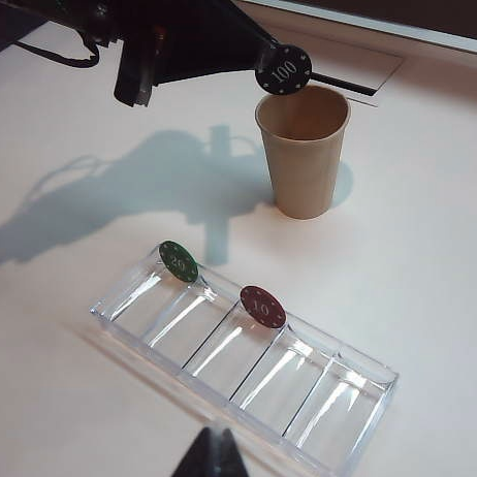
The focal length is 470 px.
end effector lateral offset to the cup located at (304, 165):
right: 37 millimeters
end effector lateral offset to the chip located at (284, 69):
right: 20 millimeters
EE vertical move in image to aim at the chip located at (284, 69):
up
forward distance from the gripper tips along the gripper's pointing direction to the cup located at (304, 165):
277 millimeters
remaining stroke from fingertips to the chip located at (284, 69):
269 millimeters
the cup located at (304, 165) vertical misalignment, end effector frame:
down: 53 millimeters
